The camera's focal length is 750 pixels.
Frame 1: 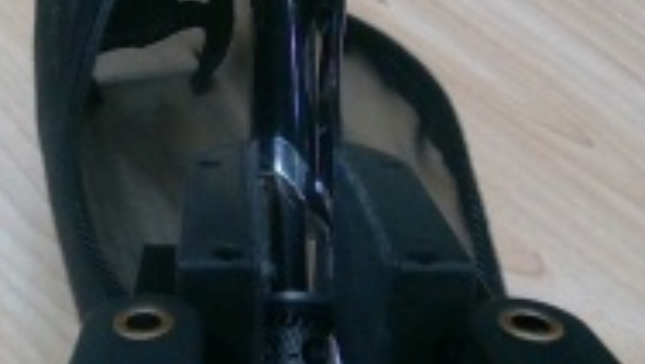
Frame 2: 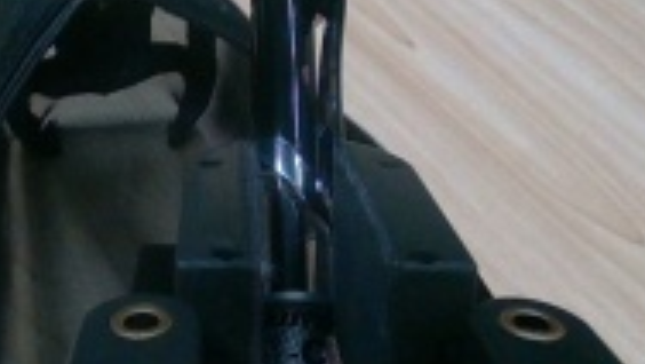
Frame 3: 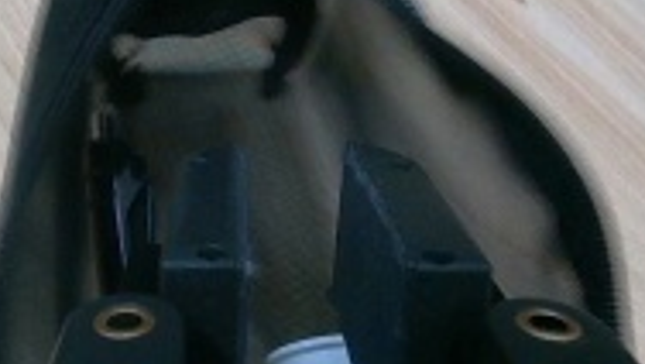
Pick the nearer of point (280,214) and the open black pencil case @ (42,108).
the open black pencil case @ (42,108)

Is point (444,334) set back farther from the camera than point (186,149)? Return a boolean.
false

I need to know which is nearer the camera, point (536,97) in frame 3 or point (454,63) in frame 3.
point (454,63) in frame 3

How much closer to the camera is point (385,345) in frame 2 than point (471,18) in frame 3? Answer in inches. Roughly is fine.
7 inches

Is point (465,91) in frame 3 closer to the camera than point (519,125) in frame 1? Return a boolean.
true

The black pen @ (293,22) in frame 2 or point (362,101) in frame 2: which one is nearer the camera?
the black pen @ (293,22) in frame 2

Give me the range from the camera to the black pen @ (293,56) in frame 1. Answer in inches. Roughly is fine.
5 inches

